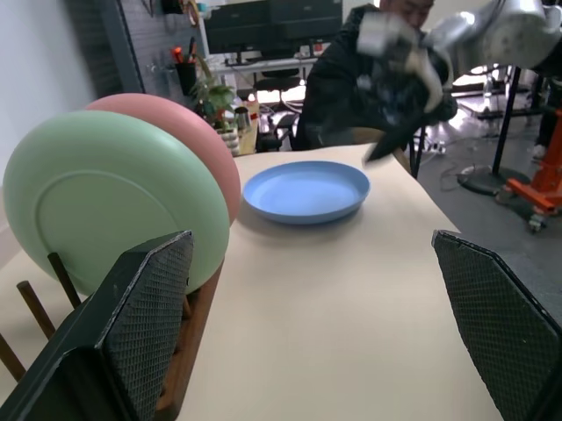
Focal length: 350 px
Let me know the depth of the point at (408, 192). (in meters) 0.536 m
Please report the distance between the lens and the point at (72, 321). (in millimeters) 60 mm
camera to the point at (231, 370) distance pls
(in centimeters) 27.9 cm
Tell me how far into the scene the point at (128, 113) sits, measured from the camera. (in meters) 0.298 m
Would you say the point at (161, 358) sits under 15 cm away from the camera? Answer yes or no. Yes
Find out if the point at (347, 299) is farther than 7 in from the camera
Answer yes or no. Yes
